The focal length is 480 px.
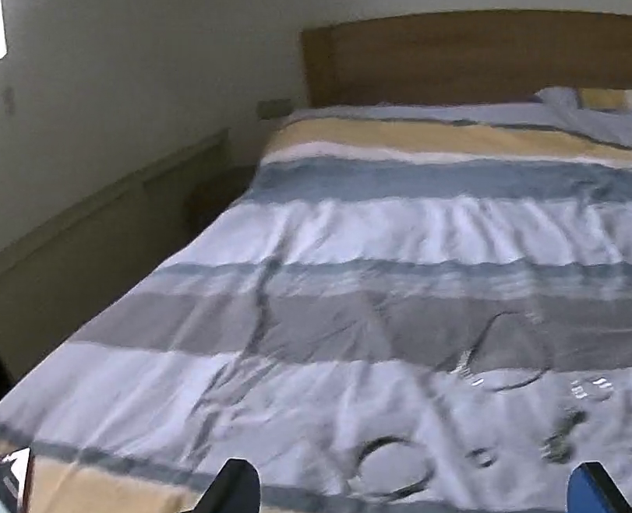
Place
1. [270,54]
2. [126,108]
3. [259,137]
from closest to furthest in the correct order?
[126,108]
[270,54]
[259,137]

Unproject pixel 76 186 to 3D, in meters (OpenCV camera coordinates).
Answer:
(-0.750, -0.241, 1.359)

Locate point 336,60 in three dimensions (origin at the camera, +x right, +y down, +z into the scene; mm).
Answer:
(52, -804, 1852)

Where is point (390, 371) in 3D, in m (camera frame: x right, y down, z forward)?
(0.079, 0.123, 0.499)

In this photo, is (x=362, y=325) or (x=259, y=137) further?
(x=259, y=137)

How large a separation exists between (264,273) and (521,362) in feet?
1.444

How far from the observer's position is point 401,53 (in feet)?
5.749

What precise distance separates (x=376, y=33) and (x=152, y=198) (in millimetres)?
1047

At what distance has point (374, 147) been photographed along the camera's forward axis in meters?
1.430

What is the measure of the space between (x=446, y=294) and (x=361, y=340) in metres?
0.147

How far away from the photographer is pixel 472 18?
5.300 feet

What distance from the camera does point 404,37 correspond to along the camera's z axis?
1.730 meters

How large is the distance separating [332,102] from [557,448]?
5.782 ft

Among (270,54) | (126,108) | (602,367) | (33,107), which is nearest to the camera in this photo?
(602,367)

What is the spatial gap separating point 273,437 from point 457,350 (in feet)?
0.744

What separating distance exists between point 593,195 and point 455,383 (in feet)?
2.332

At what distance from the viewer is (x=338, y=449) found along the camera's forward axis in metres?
0.410

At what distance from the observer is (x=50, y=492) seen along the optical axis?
41.3 centimetres

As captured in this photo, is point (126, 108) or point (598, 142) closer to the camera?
point (598, 142)

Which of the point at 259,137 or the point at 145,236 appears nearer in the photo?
the point at 145,236

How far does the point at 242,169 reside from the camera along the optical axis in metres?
2.204

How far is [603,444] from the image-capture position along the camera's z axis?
1.120 ft

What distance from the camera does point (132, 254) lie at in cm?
161.5
